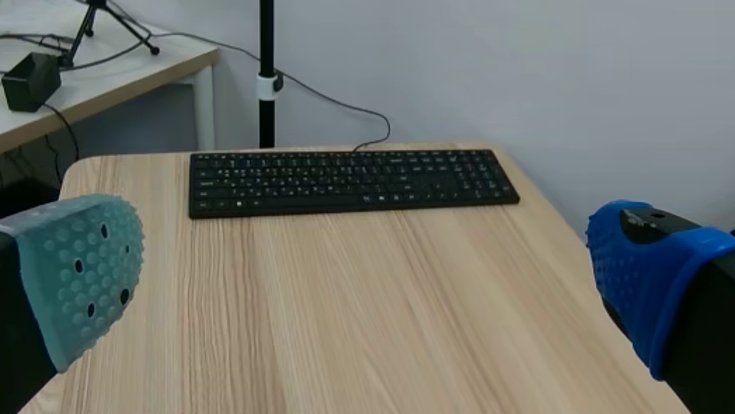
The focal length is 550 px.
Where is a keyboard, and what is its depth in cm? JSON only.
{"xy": [263, 183], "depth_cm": 66.4}
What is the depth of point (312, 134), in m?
0.998
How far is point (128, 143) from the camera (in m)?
1.083
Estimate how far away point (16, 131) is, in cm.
70.0
